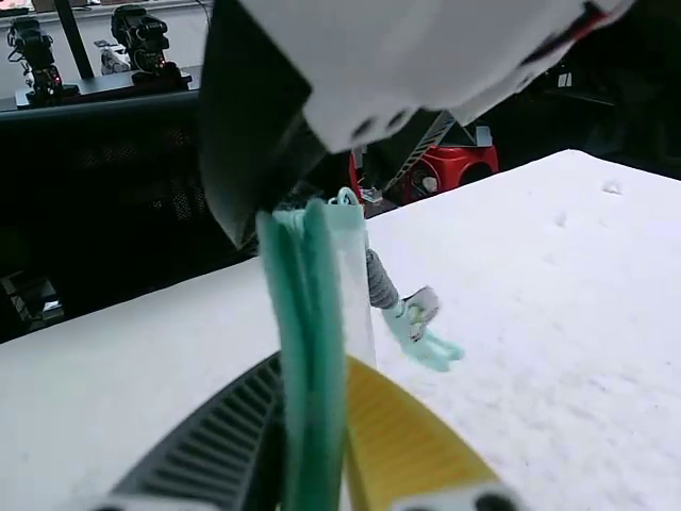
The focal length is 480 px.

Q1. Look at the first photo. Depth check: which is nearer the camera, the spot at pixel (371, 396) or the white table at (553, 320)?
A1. The spot at pixel (371, 396).

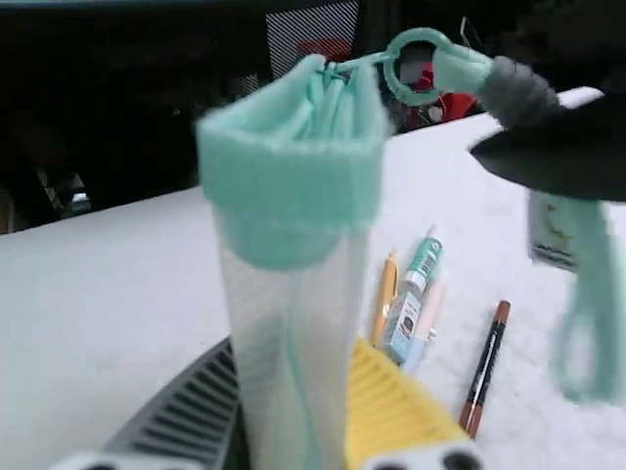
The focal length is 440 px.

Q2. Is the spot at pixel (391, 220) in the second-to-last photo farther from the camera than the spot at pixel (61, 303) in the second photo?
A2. Yes.

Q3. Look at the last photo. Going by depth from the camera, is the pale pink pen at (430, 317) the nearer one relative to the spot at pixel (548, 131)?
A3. No.

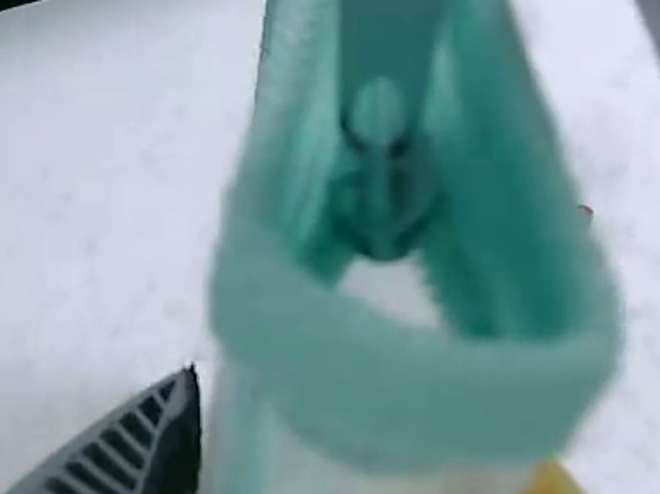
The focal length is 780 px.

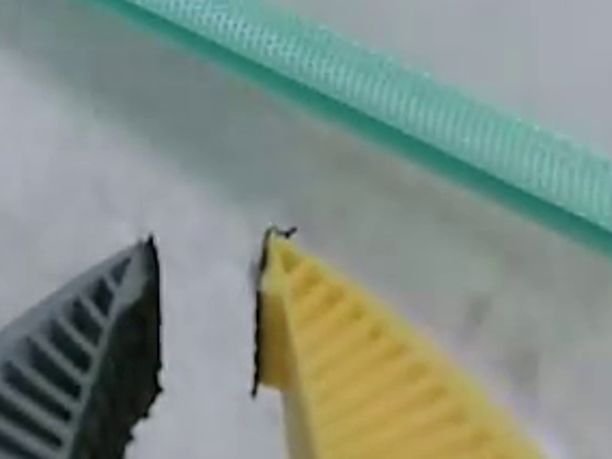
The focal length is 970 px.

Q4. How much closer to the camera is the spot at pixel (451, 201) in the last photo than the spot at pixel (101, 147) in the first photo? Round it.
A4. 37 cm.

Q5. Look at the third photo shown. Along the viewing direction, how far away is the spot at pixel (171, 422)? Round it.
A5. 12 cm.

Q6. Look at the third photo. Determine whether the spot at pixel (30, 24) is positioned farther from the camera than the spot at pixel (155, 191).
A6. Yes.

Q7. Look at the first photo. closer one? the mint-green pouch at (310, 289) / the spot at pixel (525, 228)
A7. The mint-green pouch at (310, 289).

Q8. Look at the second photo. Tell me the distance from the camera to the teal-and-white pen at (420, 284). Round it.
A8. 37 cm.

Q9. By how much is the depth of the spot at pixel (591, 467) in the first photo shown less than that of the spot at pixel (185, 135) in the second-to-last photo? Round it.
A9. 8 cm.

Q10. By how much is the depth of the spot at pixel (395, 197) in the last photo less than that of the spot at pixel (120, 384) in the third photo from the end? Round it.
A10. 13 cm.

